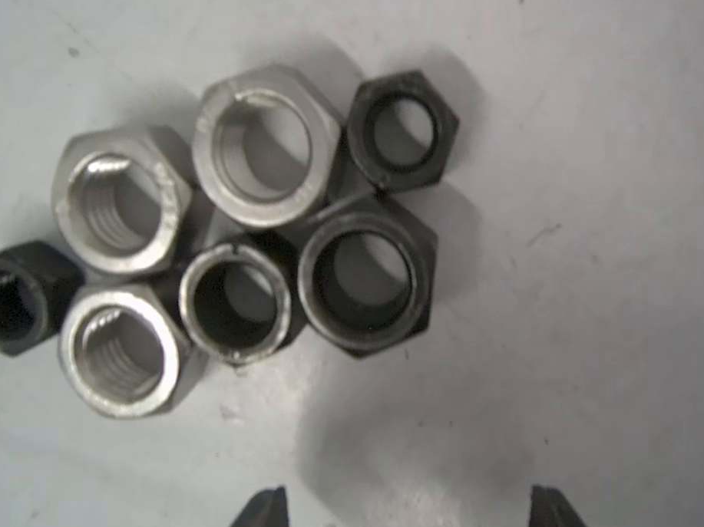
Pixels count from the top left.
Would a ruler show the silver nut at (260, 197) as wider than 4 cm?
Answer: no
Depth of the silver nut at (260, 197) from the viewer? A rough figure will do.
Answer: 9 cm
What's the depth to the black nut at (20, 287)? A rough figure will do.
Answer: 10 cm
